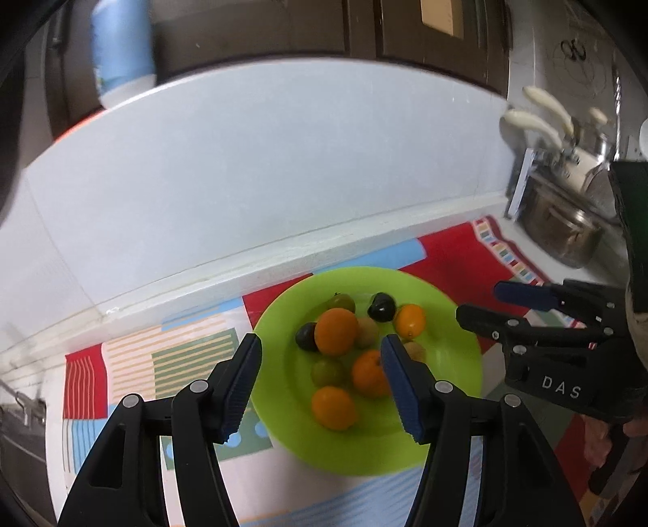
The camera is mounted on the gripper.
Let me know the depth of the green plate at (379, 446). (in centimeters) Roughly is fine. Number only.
15

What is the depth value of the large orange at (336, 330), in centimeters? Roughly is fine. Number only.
19

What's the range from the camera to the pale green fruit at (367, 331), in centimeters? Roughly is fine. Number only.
21

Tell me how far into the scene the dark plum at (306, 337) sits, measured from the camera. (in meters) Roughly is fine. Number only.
0.21

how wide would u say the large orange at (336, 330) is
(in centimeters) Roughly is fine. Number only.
4

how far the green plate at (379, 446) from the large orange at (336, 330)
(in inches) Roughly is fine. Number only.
4

